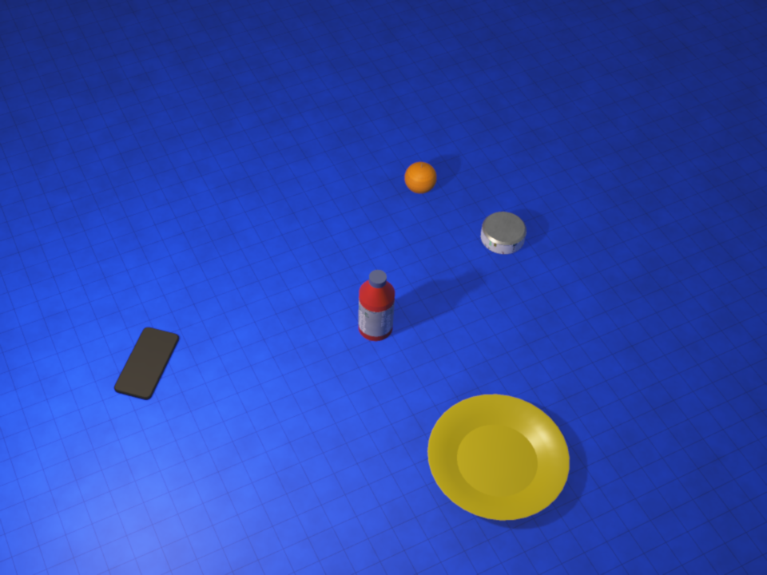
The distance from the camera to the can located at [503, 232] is 6.7 feet.
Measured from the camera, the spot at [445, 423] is 5.9 feet away.
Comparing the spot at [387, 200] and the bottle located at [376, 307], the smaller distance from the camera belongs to the bottle located at [376, 307].
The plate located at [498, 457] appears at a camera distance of 5.8 feet.
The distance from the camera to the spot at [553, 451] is 5.8 feet.
